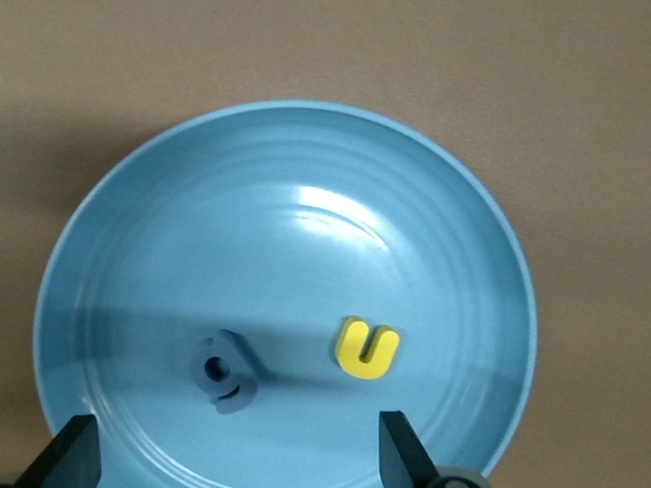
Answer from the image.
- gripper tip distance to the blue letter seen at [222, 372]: 0.041m
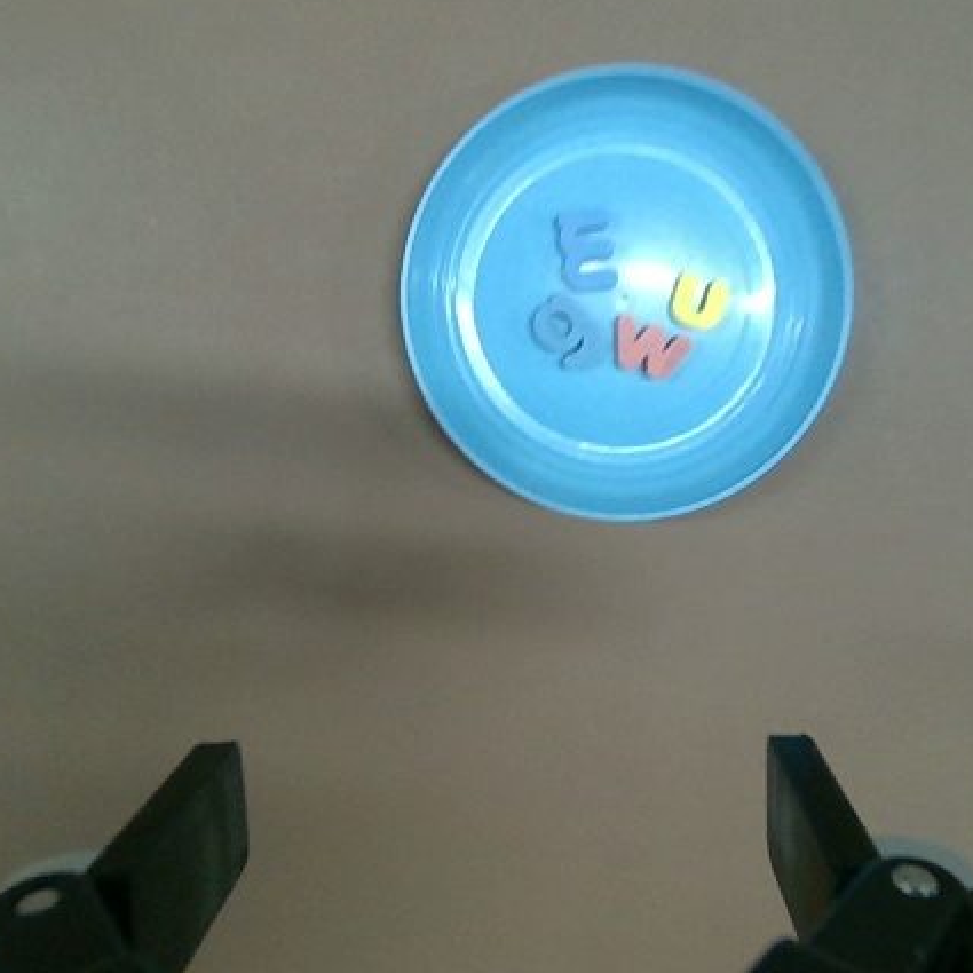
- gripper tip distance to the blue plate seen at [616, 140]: 0.301m
